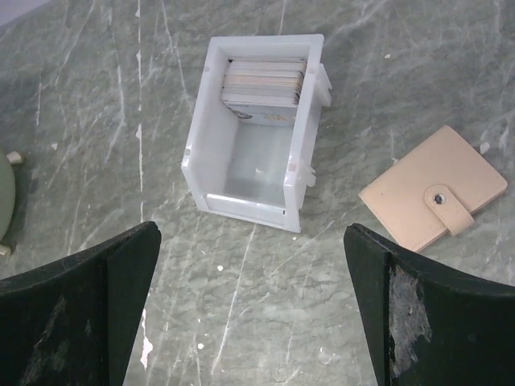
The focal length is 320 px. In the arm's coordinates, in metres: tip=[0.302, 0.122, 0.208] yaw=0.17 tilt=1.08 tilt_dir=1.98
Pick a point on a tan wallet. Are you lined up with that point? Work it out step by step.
Tan wallet: pixel (426, 197)
Going straight down, the gripper lands at: (335, 233)
Error right in the image ≈ 0.087 m
Error up in the image ≈ 0.033 m
Image right, in the arm's axes = (cos(yaw), sin(yaw)) = (cos(0.17), sin(0.17)) = (0.986, 0.169)
Image up, in the arm's axes = (-sin(yaw), cos(yaw)) = (-0.169, 0.986)
Move = error right × image right + error up × image up = 0.087 × (0.986, 0.169) + 0.033 × (-0.169, 0.986) = (0.080, 0.047) m
Goal = tip + move = (0.302, 0.122) + (0.080, 0.047) = (0.382, 0.169) m
Distance to move = √(0.080² + 0.047²) = 0.093 m
Lined up (within 0.02 m)? 0.093 ≥ 0.02, so no
